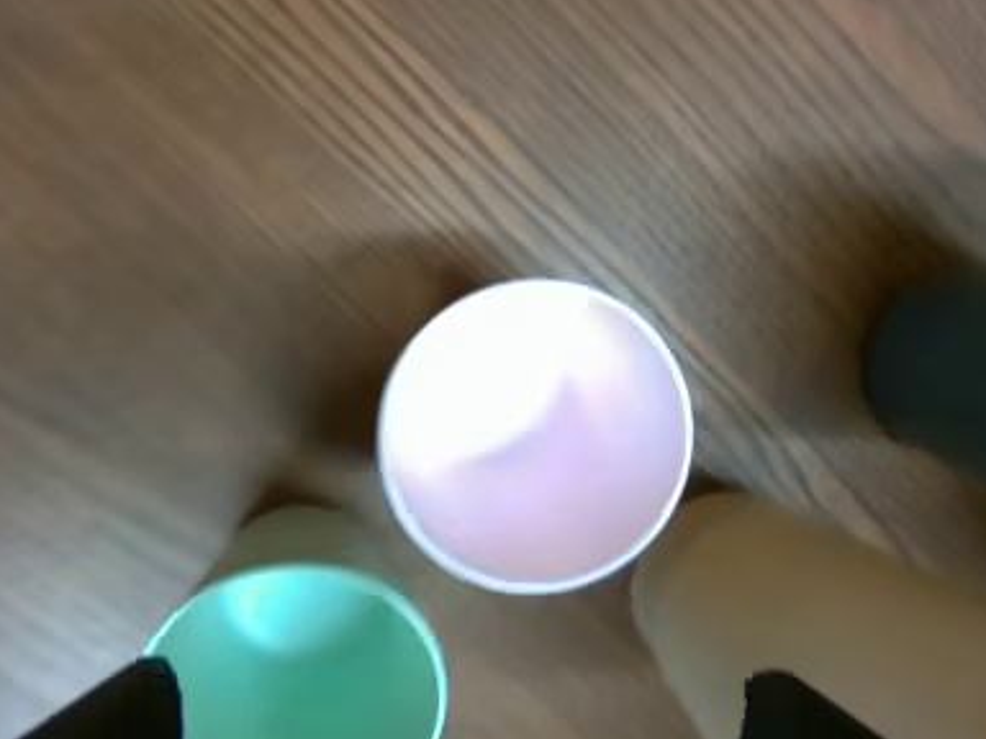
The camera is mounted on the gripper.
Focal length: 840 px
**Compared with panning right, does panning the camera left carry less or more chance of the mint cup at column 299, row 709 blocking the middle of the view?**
more

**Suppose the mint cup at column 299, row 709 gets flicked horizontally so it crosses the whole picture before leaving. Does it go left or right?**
right

